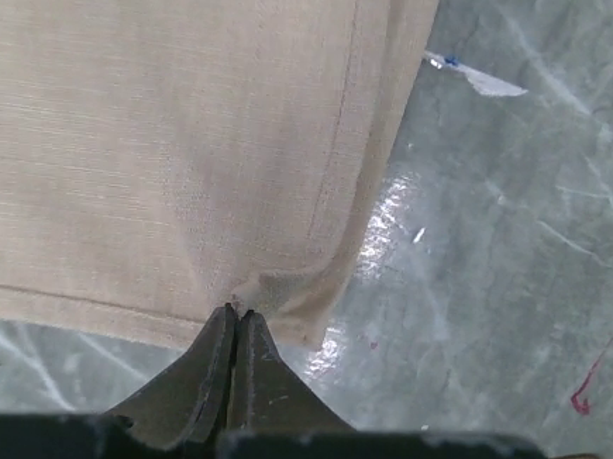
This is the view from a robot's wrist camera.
1. Please determine how far apart the surface at (x=55, y=138) and the surface at (x=547, y=269) are.
Somewhere around 17.2 cm.
2. How far away does the surface at (x=55, y=138) sit from the point where this was shot?
The surface at (x=55, y=138) sits about 17.4 cm away.
3. Can you estimate how far the surface at (x=216, y=124) is from the surface at (x=531, y=192)?
Close to 10.7 cm.
4. What's the depth to the surface at (x=71, y=189)?
Its depth is about 17.8 cm.
5. Distance of the surface at (x=547, y=269) from the lens?
The depth is 19.8 cm.
6. In this picture, how far from the camera is the surface at (x=333, y=259)?
The surface at (x=333, y=259) sits about 18.9 cm away.
7. depth from camera for the surface at (x=531, y=192)
Close to 19.1 cm.
8. Work out how far the surface at (x=551, y=424) is from the camera's viewpoint.
21.5 cm from the camera.
